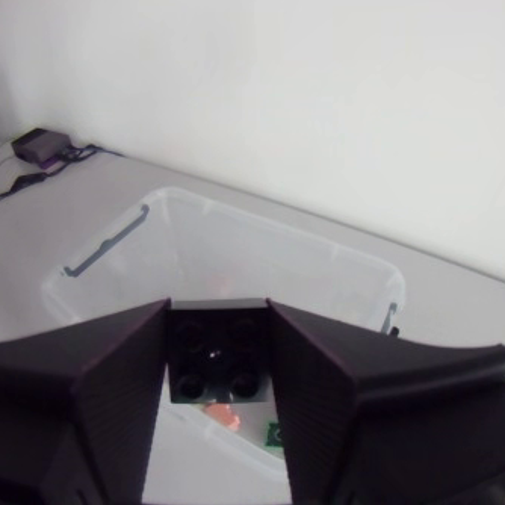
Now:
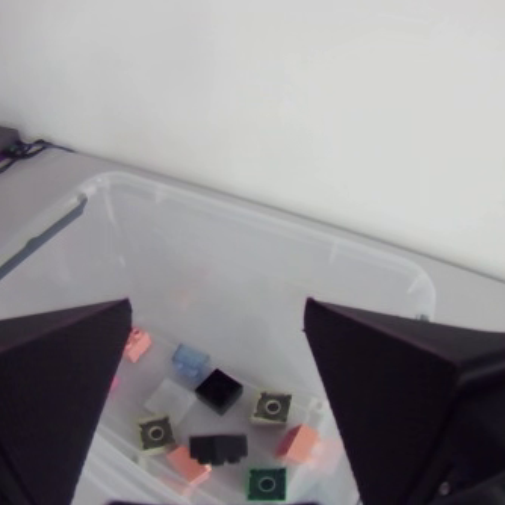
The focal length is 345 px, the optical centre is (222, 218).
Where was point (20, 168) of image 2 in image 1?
[73, 171]
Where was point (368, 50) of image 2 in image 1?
[378, 77]
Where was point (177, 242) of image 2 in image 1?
[220, 243]
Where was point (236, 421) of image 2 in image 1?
hidden
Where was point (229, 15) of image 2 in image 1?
[259, 44]
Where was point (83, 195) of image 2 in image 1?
[146, 206]
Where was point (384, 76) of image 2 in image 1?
[393, 99]
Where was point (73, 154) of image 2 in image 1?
[123, 159]
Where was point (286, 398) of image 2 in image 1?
hidden
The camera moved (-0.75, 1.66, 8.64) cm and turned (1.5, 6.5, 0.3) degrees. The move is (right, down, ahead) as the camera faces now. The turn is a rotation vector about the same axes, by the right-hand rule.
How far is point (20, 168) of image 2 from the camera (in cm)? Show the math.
In image 1: (73, 171)
Lens distortion: too large to triangulate
Depth by eye ≈ 71.7 cm
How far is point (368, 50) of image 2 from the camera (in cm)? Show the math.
In image 1: (378, 77)
Lens distortion: too large to triangulate
Depth by eye ≈ 34.3 cm
